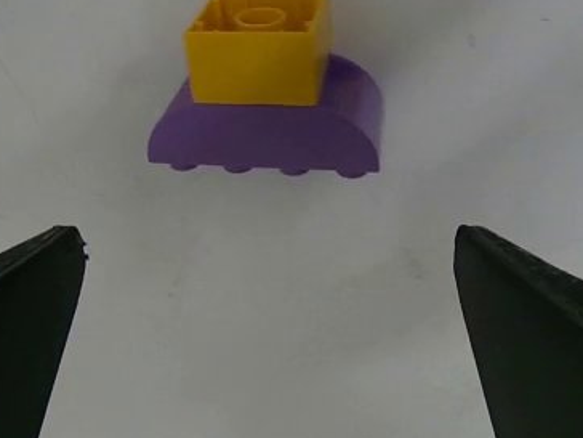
the surface at 420,398 z-depth: 26.5 cm
the surface at 548,89 vs the surface at 144,140 nearer: the surface at 548,89
distance from camera to the surface at 422,95: 17.9 cm
closer to viewer the surface at 341,132 vs the surface at 28,50: the surface at 341,132
viewer distance to the surface at 87,403: 31.0 cm
